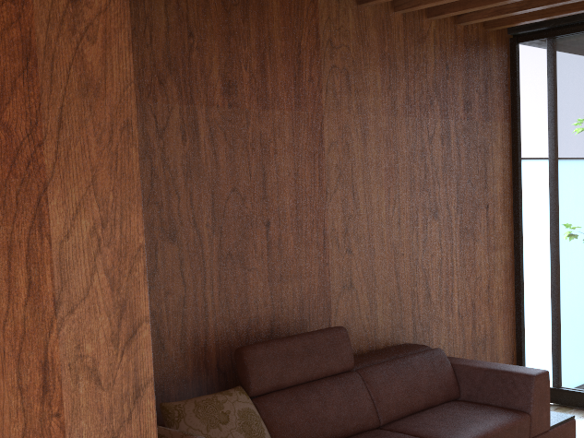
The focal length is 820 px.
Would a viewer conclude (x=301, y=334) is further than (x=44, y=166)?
Yes

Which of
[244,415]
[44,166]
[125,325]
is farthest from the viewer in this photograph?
[244,415]

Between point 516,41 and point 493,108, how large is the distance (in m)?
0.46

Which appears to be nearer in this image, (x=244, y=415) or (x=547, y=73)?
(x=244, y=415)

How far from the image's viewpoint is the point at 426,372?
3957mm

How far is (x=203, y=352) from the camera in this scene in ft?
11.3

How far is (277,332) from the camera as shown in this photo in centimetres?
373

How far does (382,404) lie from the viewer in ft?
12.1

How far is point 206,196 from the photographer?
3466 millimetres

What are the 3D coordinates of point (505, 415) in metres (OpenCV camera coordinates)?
(0.99, 0.91, 3.71)

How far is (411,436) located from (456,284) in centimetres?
142

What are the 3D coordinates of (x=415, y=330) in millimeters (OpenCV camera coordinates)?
(677, 611, 4430)

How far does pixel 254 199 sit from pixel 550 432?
1834mm

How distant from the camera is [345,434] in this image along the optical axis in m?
3.47

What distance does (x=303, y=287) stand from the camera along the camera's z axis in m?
3.85

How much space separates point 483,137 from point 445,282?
0.93 meters

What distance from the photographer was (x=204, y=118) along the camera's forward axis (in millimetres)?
3466

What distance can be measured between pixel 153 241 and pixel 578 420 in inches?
109

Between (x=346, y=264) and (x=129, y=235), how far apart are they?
196 cm

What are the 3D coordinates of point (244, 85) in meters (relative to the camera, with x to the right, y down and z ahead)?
(-0.20, -0.58, 3.62)

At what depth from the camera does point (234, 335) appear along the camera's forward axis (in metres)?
3.56

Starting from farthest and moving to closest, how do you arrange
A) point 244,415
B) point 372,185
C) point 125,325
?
point 372,185 → point 244,415 → point 125,325

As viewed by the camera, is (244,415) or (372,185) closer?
(244,415)
